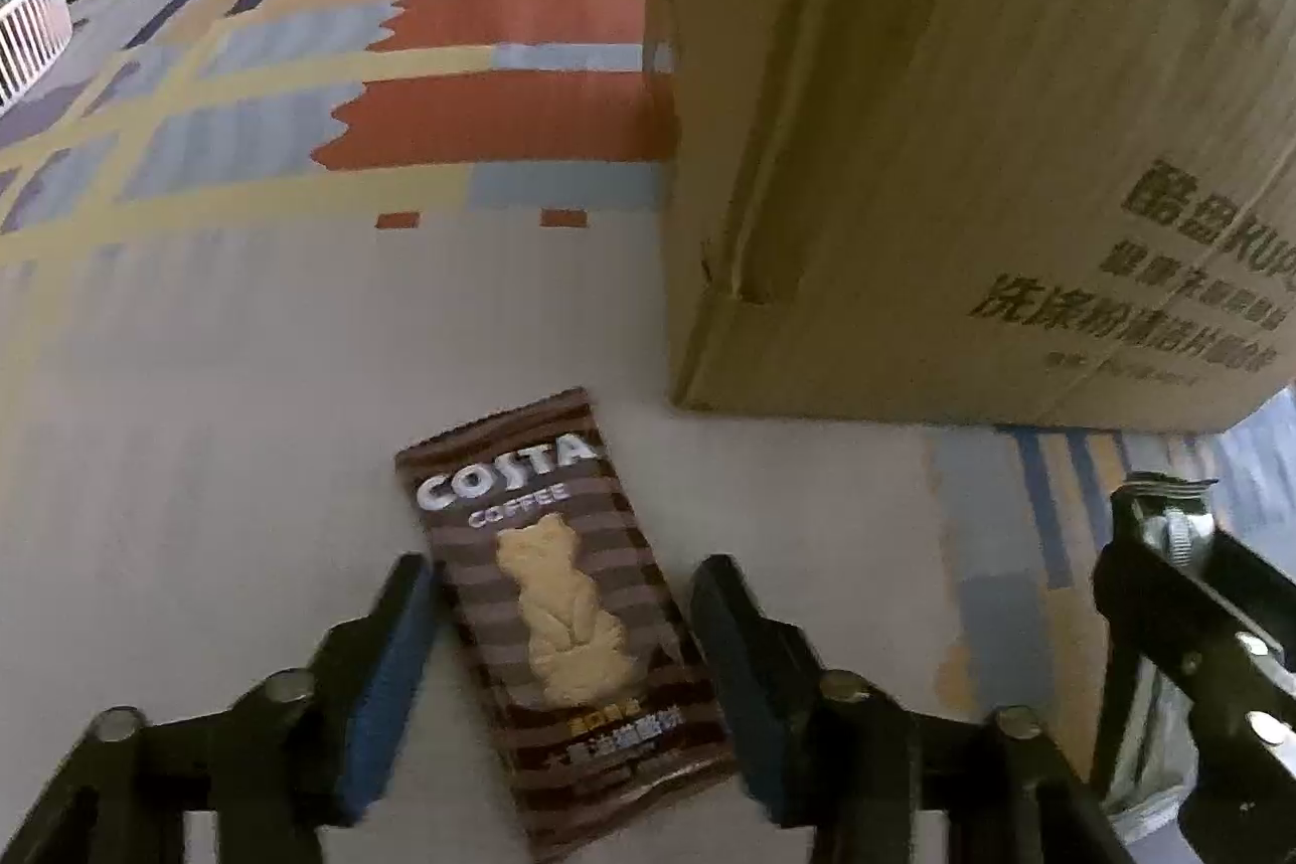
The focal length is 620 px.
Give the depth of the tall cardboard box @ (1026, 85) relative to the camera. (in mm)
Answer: approximately 55 millimeters
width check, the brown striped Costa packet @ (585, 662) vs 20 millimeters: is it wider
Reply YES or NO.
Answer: YES
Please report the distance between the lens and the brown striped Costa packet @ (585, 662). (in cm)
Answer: approximately 11.0 centimeters
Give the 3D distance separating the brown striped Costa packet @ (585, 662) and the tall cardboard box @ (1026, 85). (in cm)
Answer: approximately 11.9 centimeters
